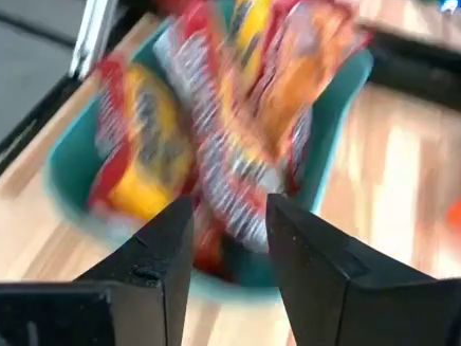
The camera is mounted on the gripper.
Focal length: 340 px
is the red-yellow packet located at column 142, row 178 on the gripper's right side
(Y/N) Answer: N
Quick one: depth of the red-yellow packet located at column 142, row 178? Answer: 15.5 centimeters
